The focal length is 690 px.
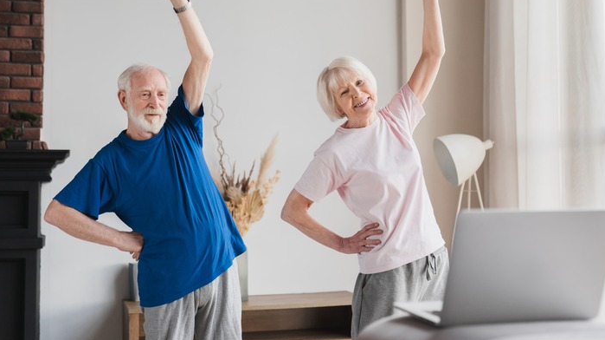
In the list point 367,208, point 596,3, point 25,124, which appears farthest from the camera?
point 25,124

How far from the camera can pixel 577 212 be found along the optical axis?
3.66 ft

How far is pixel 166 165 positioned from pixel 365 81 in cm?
70

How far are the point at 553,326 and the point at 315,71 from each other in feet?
10.6

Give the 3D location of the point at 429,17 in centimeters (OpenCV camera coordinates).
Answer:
(42, -50, 229)

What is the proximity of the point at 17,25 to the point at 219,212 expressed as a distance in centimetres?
215

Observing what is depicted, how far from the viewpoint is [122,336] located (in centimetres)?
379

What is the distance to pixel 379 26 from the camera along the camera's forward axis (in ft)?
14.2

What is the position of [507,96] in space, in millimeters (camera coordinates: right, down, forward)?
(1145, -408, 3859)

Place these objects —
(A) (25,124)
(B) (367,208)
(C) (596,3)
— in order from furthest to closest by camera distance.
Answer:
1. (A) (25,124)
2. (C) (596,3)
3. (B) (367,208)

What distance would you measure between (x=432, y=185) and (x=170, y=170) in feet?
7.82

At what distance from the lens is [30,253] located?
358cm

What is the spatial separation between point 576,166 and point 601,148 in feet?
0.46

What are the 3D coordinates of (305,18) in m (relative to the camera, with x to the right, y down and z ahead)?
(0.02, -0.92, 4.22)

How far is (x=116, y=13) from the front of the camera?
3939mm

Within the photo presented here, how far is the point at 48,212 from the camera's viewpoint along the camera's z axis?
220cm

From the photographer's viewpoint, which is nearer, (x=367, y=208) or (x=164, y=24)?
(x=367, y=208)

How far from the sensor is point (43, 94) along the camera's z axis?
3806mm

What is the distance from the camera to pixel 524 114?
3660 millimetres

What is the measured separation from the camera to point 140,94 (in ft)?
7.43

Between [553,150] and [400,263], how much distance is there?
66.6 inches

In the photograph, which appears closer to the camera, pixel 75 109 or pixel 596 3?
pixel 596 3

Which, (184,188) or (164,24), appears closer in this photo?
(184,188)
